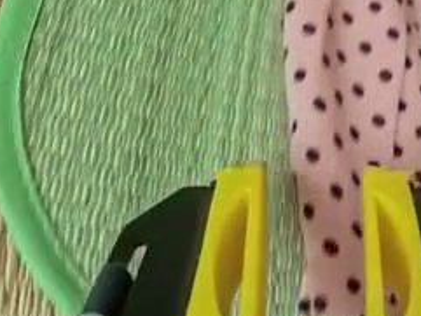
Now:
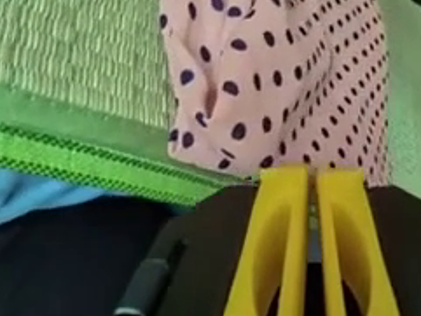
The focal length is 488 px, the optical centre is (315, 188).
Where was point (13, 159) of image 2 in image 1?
out of view
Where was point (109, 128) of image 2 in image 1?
out of view
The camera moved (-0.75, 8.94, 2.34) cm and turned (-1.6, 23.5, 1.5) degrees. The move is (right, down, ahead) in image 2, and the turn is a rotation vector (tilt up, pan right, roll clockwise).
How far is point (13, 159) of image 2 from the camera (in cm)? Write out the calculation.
Match in image 1: out of view, so can't triangulate
Depth by eye ≈ 15.8 cm
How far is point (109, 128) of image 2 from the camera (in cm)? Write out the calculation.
Match in image 1: out of view, so can't triangulate
Depth by eye ≈ 19.7 cm
